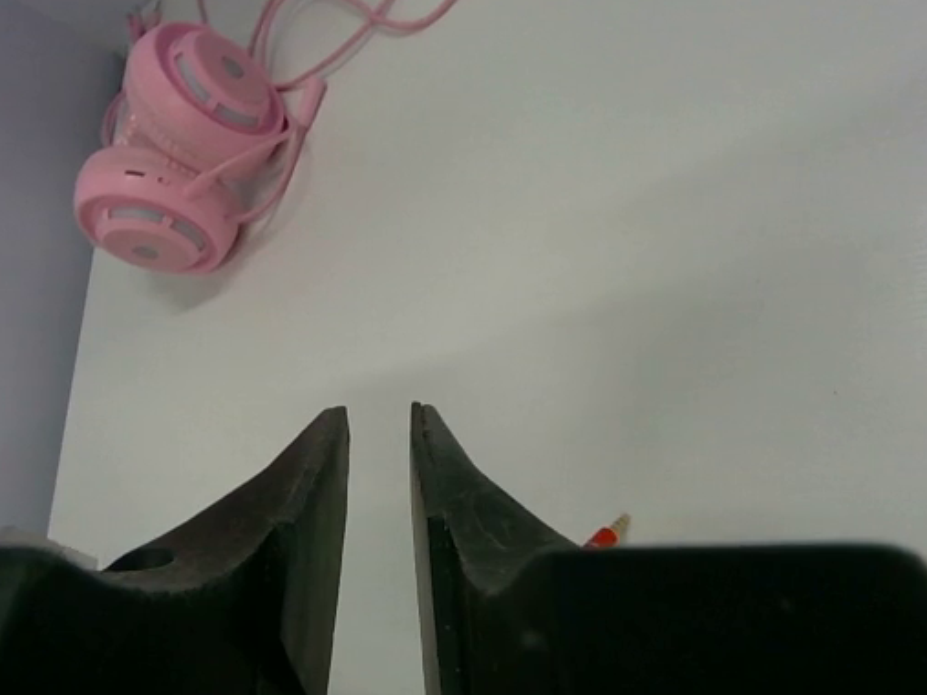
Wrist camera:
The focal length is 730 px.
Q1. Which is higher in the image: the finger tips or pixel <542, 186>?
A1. Pixel <542, 186>.

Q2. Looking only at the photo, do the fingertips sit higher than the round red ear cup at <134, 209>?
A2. No.

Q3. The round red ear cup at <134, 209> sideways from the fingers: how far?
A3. Left by 15.4 cm.

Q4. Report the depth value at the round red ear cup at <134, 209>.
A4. 42.9 cm.

